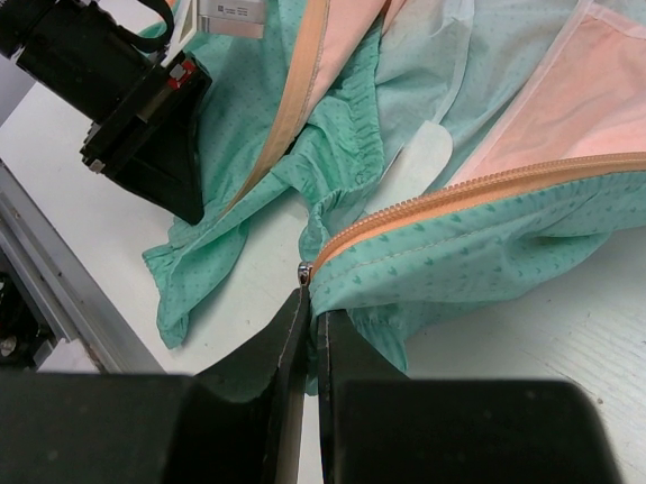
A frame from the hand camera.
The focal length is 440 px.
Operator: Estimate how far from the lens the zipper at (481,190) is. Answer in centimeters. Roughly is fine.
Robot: 12 cm.
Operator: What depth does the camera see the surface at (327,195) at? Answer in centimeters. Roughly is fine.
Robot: 28 cm.
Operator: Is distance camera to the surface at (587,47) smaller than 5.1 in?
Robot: Nope.
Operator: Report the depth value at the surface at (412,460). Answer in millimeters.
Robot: 30 mm.
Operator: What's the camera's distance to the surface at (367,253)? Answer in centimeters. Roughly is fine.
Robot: 12 cm.
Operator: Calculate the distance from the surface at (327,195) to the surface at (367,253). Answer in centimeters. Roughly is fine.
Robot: 16 cm.
